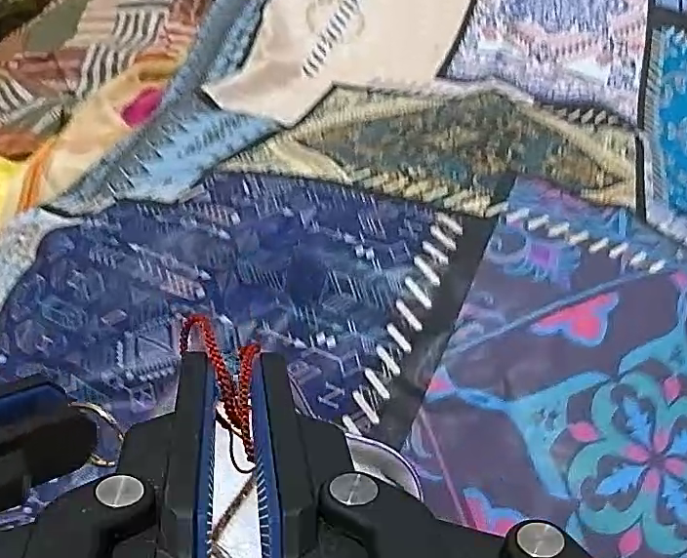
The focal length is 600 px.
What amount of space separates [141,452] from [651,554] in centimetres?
18.0

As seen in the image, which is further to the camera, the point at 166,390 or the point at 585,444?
the point at 166,390

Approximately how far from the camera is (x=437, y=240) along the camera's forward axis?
0.258 m

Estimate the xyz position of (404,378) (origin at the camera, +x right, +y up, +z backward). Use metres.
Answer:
(0.024, -0.038, -0.230)

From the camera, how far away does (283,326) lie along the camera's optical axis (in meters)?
0.251

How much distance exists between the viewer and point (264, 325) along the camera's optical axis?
25.3cm

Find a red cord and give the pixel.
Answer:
(230, 380)

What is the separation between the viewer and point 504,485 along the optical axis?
20.0 centimetres

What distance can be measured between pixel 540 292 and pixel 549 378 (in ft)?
0.122

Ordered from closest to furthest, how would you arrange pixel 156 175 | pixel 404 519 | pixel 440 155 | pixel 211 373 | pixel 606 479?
1. pixel 404 519
2. pixel 211 373
3. pixel 606 479
4. pixel 440 155
5. pixel 156 175

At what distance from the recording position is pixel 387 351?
0.775 ft

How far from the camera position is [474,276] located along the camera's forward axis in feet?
0.802

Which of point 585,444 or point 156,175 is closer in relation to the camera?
point 585,444

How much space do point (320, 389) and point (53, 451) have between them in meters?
0.123

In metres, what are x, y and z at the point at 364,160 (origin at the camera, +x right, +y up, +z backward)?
(0.012, 0.062, -0.316)

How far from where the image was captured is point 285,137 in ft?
1.302

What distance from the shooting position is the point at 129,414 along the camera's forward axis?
0.230m

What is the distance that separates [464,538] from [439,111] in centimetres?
36.3
